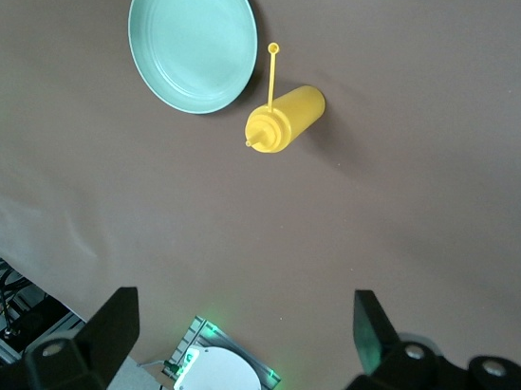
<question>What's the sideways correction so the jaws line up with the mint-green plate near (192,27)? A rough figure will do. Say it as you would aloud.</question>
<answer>Left: ten centimetres</answer>
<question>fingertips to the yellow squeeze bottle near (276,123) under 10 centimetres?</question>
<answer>No</answer>
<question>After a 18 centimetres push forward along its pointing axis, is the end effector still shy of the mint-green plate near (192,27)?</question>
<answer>Yes</answer>
